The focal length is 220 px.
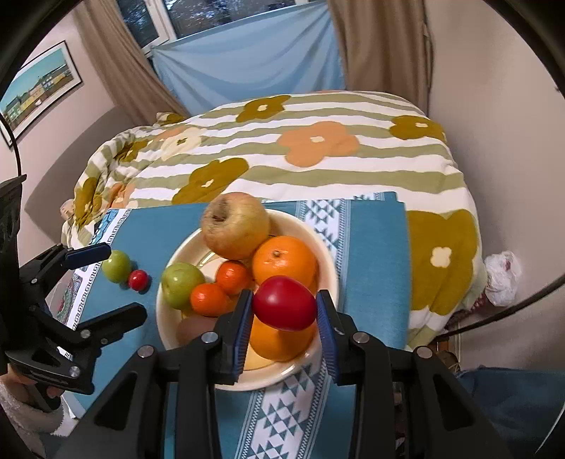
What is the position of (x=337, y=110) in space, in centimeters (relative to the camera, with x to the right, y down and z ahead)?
(23.1, -54.8, 76.6)

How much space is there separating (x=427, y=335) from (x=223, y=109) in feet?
4.407

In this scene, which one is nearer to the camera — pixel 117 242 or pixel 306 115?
pixel 117 242

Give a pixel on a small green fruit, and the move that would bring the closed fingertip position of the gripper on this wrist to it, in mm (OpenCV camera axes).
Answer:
(117, 266), offset (-254, 1, 130)

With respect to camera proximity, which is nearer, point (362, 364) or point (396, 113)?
point (362, 364)

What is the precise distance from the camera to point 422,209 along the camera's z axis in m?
0.434

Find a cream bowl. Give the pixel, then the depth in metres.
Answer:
(328, 261), 0.197 metres

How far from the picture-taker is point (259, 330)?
0.161 m

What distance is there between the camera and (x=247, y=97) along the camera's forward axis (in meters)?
1.261

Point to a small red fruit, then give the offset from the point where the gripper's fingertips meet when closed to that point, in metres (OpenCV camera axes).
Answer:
(138, 280), offset (-0.208, 0.019, 0.128)

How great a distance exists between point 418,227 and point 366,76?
1026 millimetres

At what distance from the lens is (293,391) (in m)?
0.167

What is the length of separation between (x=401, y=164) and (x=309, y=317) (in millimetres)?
592

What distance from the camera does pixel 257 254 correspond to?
0.663 ft

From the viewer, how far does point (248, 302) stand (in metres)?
0.101

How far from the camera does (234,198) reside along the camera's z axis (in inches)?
8.15

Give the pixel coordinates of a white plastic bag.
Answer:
(501,279)

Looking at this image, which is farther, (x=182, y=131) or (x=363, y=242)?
(x=182, y=131)

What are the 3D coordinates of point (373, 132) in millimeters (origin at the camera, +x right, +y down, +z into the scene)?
(321, -387, 652)

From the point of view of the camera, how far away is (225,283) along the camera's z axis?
0.210 metres

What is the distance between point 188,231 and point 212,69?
1.431 meters

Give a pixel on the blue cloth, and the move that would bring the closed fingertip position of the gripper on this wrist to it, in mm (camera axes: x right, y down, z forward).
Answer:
[374,254], offset (99, -22, 90)
